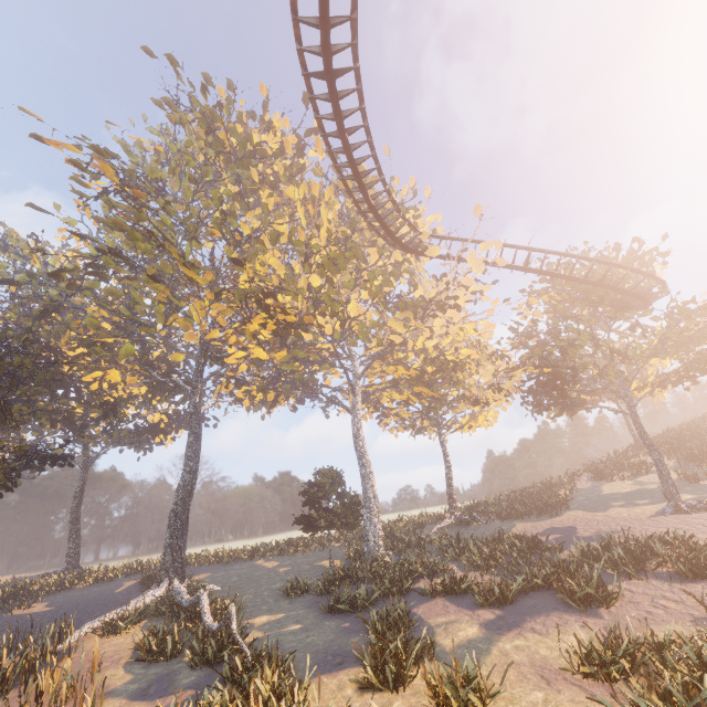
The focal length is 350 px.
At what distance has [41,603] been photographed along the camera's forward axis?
24.2 meters

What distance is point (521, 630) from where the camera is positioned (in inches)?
468

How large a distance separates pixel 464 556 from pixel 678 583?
9.80 metres

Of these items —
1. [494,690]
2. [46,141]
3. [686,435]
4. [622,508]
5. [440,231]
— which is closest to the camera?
[494,690]

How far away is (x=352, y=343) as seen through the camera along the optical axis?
1007 inches

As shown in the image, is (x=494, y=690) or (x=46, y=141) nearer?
(x=494, y=690)

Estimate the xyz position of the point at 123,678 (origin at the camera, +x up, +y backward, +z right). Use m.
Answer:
(-11.90, -12.93, -8.42)

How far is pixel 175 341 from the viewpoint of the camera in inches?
1599

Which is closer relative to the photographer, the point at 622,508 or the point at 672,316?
the point at 672,316

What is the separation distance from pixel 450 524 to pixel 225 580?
18.4m

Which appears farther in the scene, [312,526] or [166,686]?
[312,526]

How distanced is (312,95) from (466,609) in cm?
2223

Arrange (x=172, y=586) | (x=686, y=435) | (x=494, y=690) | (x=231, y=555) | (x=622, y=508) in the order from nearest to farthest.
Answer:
(x=494, y=690), (x=172, y=586), (x=622, y=508), (x=231, y=555), (x=686, y=435)

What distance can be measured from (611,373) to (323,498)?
22132 mm

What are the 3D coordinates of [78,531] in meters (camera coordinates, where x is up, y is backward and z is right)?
(-16.42, -32.53, -25.26)

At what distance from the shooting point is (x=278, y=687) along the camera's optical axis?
9992mm

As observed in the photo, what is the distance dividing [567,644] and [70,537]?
3932cm

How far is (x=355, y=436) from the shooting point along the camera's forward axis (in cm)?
2761

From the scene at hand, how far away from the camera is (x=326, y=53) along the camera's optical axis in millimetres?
12773

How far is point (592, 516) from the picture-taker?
25094 mm

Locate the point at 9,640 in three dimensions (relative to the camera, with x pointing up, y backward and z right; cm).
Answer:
(-1400, -1727, -1681)

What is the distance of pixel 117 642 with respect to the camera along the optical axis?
1639 cm

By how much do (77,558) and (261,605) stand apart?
23.8 m
